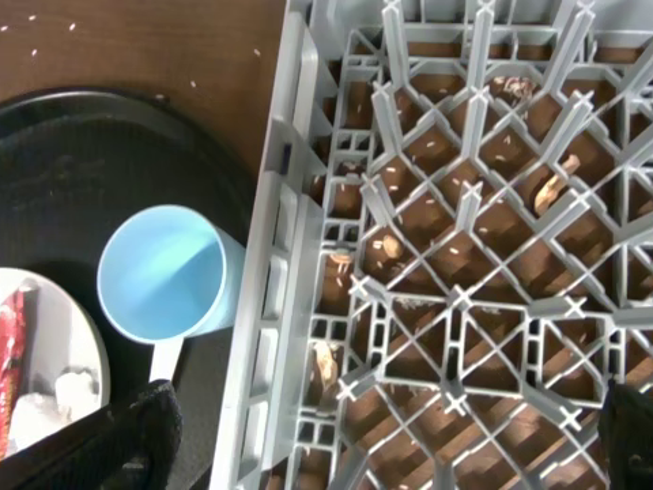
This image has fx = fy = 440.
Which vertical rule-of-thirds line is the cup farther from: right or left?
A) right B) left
A) right
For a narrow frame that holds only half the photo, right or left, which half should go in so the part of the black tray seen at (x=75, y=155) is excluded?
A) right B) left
A) right
